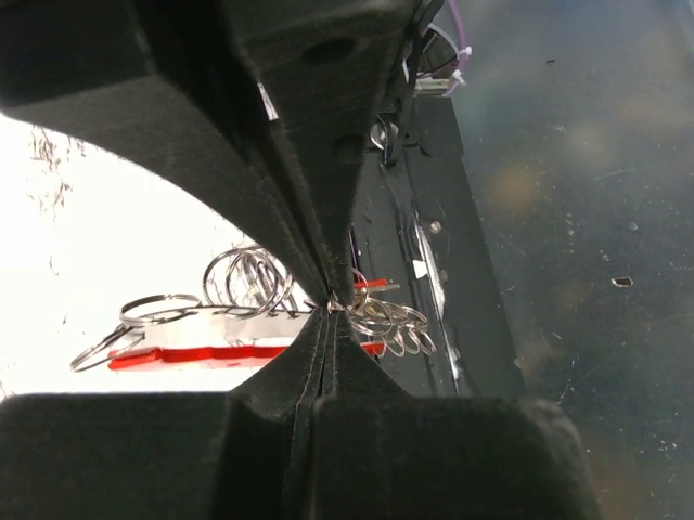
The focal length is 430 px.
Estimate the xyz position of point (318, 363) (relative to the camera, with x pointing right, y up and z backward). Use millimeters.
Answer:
(-7, -22, -95)

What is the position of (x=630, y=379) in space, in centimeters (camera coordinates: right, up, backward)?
(25.8, -10.5, -38.6)

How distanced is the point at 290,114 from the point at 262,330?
0.927 feet

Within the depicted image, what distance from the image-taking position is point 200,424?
0.03 meters

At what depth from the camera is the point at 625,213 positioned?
43.8 cm

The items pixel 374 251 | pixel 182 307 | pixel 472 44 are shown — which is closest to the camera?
pixel 182 307

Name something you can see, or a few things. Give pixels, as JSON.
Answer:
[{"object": "silver rings", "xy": [393, 323]}, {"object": "red bar", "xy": [206, 355]}]

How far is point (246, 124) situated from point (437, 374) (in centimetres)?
31.3

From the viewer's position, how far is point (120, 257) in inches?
12.87

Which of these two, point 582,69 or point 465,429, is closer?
point 465,429

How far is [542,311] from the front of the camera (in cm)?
38.7

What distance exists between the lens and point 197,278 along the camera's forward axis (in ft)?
1.10

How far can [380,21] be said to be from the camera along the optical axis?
1.94 inches

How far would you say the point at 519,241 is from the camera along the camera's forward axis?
402 mm

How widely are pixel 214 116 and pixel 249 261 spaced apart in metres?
0.28

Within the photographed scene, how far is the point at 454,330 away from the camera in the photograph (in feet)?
1.19

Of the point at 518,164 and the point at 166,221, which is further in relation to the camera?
the point at 518,164

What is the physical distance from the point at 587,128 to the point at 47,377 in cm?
54.8
